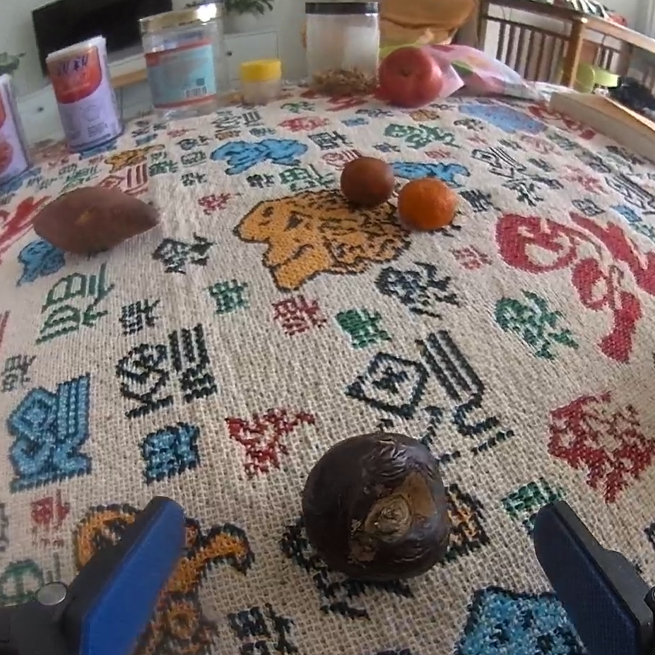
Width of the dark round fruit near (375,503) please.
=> Around 3.8 centimetres across.
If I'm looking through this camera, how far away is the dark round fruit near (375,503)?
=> It's about 10.3 centimetres away.
